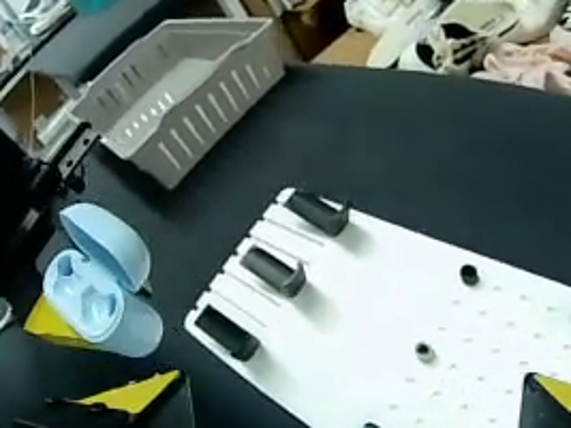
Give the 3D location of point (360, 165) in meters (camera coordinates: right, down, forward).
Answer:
(0.068, -0.044, 0.410)

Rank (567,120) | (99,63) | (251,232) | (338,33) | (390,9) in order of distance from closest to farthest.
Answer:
(567,120)
(251,232)
(390,9)
(99,63)
(338,33)

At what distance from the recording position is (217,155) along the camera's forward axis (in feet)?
1.759

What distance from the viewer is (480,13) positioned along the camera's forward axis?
2.365 ft

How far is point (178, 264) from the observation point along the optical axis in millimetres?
448

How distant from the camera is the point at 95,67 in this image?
122.8 centimetres

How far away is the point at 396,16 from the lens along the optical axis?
935mm

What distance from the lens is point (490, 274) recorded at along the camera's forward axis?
0.911ft

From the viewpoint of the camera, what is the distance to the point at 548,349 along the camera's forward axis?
9.03 inches

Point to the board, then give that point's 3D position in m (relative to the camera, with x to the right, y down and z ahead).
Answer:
[413, 319], at (0.084, 0.071, 0.287)

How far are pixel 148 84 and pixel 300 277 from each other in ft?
1.947

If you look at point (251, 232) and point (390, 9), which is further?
point (390, 9)

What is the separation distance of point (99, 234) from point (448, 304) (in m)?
0.224

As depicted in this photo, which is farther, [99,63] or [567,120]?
[99,63]

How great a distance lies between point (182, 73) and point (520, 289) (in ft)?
2.179

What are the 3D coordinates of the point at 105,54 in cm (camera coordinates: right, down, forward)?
(-55.7, -47.3, 123.4)

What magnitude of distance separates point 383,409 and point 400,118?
0.909 feet

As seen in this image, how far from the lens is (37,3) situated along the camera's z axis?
133.63 inches
